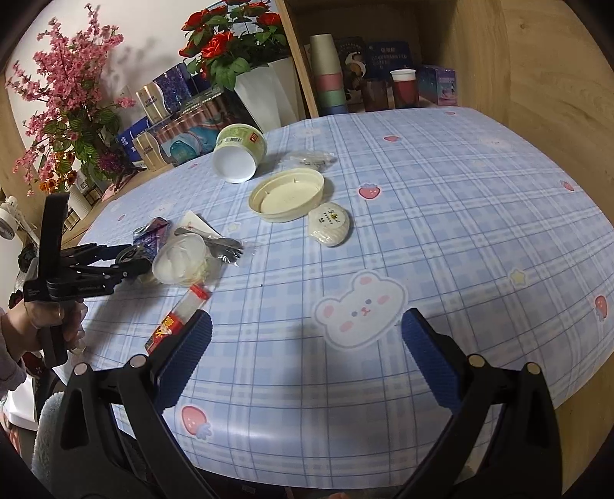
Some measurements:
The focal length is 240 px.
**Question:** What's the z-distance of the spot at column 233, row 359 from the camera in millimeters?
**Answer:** about 157 mm

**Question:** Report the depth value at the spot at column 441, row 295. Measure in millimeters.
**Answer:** about 150 mm

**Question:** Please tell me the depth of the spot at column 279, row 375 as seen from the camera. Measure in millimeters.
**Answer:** about 141 mm

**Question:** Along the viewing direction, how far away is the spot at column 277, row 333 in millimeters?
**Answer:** about 165 mm

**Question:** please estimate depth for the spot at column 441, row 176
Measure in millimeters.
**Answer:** about 244 mm

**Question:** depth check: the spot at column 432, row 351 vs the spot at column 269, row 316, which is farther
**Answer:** the spot at column 269, row 316

